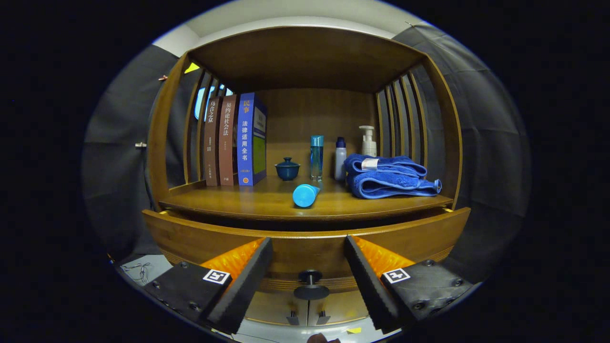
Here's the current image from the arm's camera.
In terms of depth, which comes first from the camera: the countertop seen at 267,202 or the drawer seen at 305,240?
the drawer
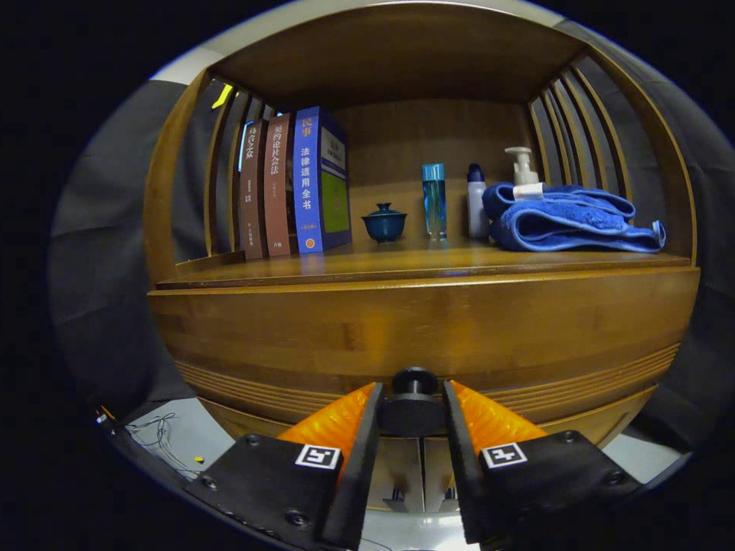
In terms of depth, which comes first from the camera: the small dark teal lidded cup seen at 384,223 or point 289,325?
point 289,325
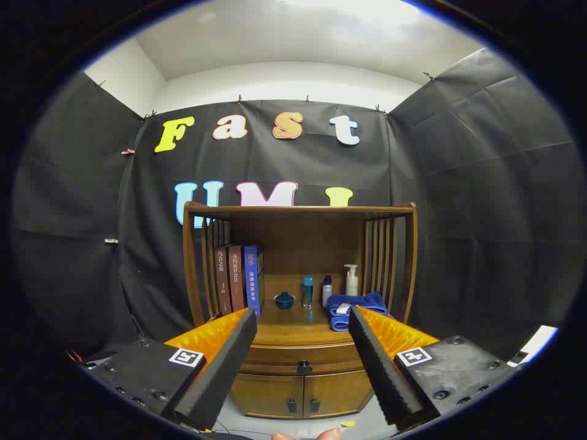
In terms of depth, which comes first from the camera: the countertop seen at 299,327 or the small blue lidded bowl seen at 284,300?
the countertop
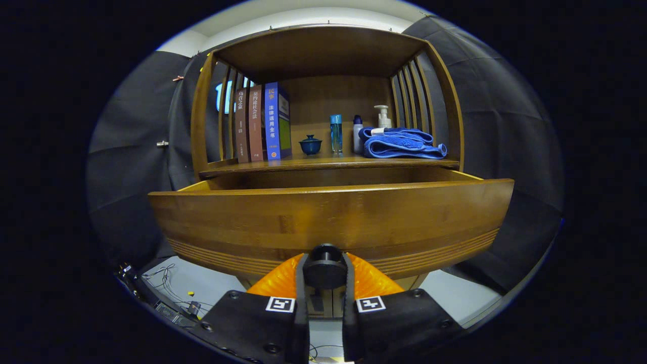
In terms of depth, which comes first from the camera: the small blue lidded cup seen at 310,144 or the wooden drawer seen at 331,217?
the wooden drawer
